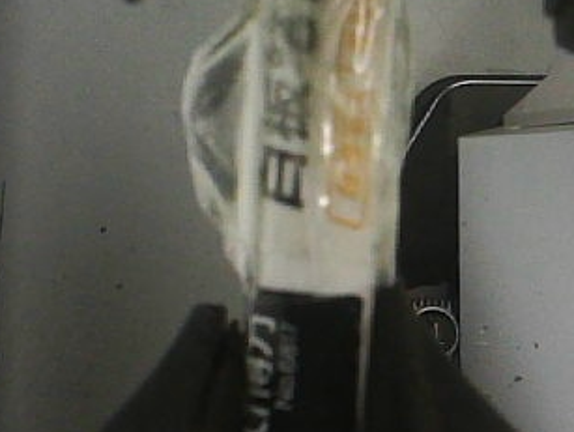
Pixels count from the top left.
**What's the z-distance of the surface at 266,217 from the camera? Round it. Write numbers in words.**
eleven centimetres

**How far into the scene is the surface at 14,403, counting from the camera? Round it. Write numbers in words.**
one hundred five centimetres

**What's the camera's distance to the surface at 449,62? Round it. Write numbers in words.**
one hundred eight centimetres

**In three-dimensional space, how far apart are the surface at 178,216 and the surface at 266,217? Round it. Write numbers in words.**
ninety-seven centimetres

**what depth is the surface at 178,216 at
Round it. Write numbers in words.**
one hundred seven centimetres

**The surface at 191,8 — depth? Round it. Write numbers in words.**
one hundred eight centimetres

